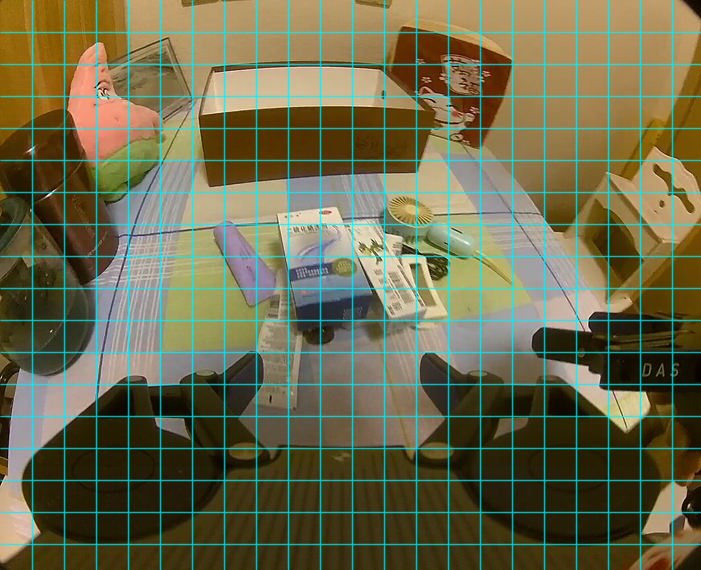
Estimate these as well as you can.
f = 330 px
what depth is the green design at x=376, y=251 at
Around 0.328 meters.

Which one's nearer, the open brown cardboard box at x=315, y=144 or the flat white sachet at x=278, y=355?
The flat white sachet.

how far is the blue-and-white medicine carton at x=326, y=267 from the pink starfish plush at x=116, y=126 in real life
Around 0.363 meters.

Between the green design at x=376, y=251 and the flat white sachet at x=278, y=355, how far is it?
Around 0.140 meters.

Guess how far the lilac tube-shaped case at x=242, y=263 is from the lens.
Around 0.350 meters.

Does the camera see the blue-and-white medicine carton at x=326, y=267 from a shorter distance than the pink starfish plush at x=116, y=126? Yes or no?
Yes.

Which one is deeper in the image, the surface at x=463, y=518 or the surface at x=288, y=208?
The surface at x=288, y=208.

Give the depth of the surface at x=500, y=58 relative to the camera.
Around 0.461 meters.

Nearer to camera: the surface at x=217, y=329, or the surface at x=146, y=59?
The surface at x=217, y=329.

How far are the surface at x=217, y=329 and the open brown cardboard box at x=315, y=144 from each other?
Around 0.288 meters.

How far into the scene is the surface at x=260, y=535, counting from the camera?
Around 0.038 meters.

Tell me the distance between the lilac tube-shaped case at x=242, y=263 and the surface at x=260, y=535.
Around 0.331 meters.

